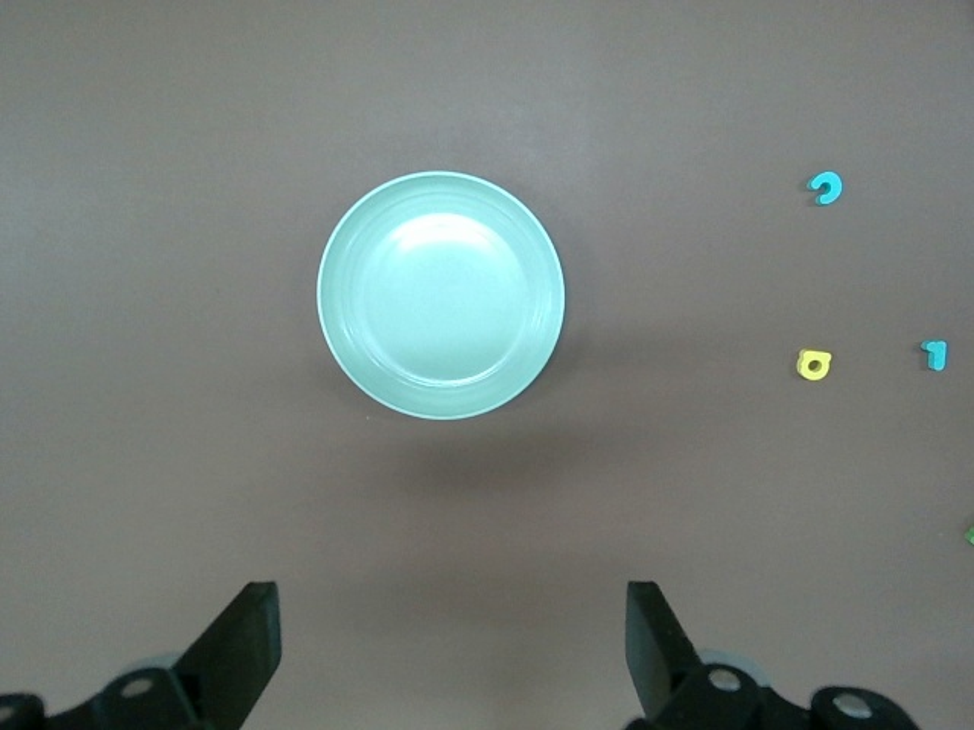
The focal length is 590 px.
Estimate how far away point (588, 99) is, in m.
0.462
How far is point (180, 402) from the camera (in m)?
0.517
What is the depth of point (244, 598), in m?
0.138
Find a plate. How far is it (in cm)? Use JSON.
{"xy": [442, 285], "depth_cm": 48.8}
